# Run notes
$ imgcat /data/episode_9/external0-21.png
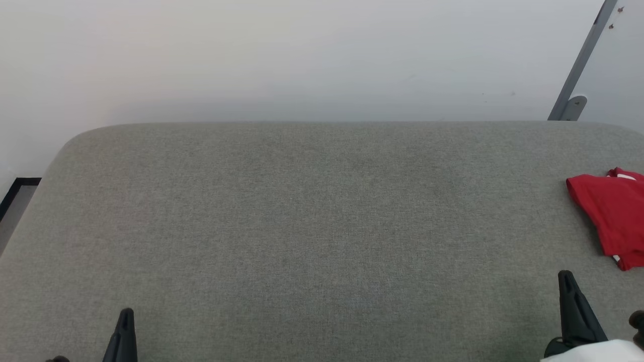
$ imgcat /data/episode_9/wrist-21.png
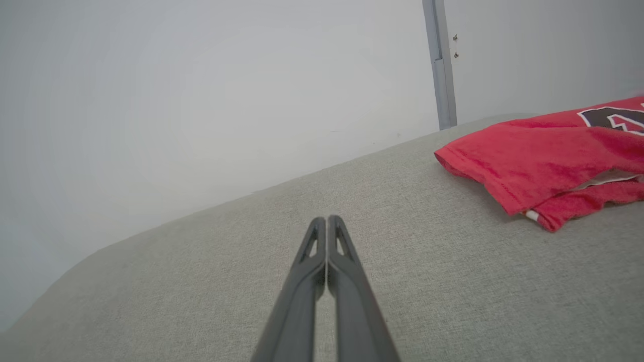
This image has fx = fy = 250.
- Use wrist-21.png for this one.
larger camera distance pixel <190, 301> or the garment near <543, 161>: Pixel <190, 301>.
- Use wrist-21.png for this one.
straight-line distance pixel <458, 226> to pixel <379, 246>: 8.0 centimetres.
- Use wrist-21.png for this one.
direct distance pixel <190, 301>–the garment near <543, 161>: 39.1 centimetres.
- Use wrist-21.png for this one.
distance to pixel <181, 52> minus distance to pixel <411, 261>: 30.8 centimetres.
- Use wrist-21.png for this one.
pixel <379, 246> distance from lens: 25.6 centimetres.
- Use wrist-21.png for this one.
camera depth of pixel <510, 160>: 24.2 centimetres.
